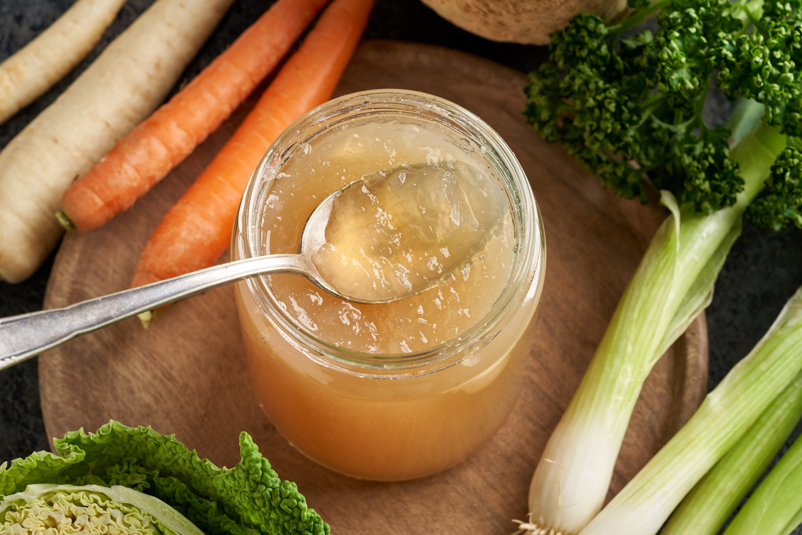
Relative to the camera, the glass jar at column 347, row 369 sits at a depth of 29.4 cm.
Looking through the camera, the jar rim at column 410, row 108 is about 32.7 cm away.
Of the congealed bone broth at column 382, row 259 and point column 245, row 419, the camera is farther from point column 245, row 419.
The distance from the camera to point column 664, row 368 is 38.5 cm.
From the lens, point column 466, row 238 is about 30.8 cm away.
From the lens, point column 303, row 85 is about 41.0 cm away.
